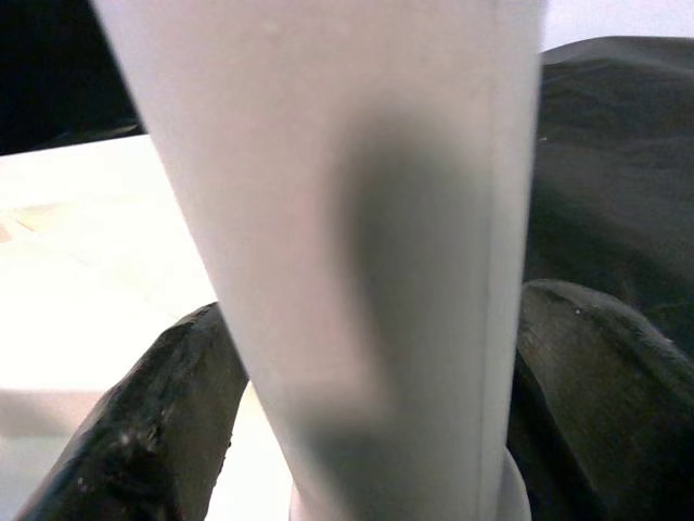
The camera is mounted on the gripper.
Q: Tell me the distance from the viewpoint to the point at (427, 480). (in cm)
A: Approximately 6 cm.
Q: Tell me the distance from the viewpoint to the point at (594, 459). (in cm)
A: Approximately 7 cm.
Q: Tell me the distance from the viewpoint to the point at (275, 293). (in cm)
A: Approximately 6 cm.
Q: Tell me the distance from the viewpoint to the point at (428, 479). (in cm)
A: Approximately 6 cm.
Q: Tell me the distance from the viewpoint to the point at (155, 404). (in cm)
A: Approximately 6 cm.
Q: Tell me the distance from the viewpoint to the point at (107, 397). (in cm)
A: Approximately 6 cm.
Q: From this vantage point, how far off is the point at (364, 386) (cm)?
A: About 6 cm.
